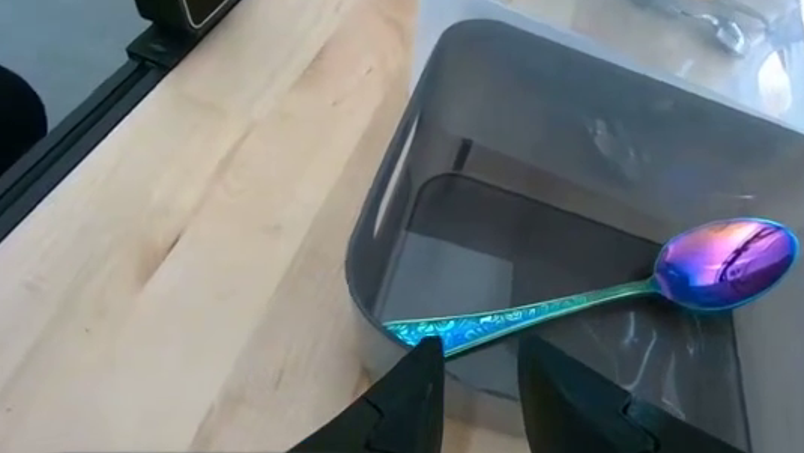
Would the hand remain short of the iridescent spoon at (x=726, y=259) following a 20 centimeters forward move along its axis?
Answer: No
Is the iridescent spoon at (x=726, y=259) to the gripper's left or to its right? Tell me briefly.
Answer: Right, I think.
